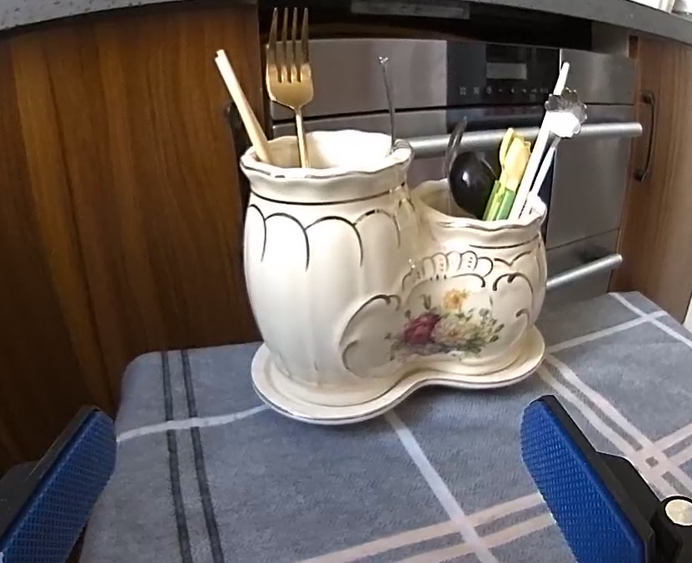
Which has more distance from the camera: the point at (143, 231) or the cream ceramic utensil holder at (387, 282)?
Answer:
The point at (143, 231) is farther.
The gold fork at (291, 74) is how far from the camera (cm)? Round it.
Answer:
Roughly 28 cm.
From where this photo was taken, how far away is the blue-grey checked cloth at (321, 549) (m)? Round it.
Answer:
I'd say 0.21 m.
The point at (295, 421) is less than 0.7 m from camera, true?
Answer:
Yes.
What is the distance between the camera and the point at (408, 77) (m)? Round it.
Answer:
I'd estimate 0.49 m.
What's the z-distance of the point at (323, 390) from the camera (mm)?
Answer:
274 mm.
